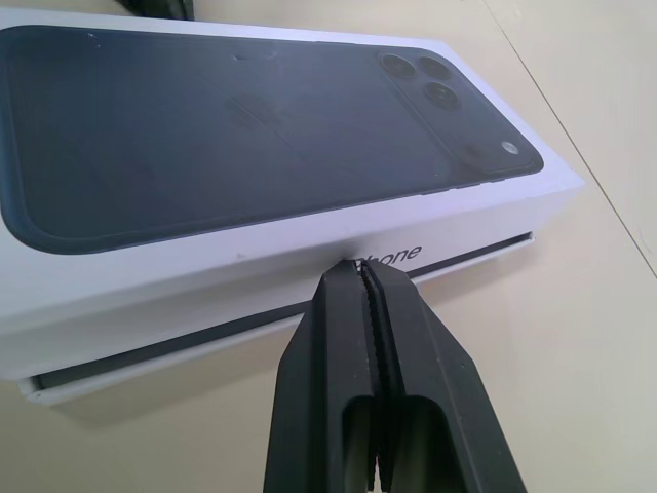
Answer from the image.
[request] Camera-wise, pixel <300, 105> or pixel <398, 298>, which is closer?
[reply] Pixel <398, 298> is in front.
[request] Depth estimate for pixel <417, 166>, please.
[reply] Approximately 0.119 m.
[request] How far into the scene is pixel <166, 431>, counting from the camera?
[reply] Maybe 0.098 m.
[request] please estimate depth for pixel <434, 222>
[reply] Roughly 0.110 m from the viewpoint.
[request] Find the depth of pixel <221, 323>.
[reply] It's about 0.098 m away.
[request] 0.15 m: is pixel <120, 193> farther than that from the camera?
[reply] Nope
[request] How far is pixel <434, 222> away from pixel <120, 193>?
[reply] They're about 0.077 m apart.
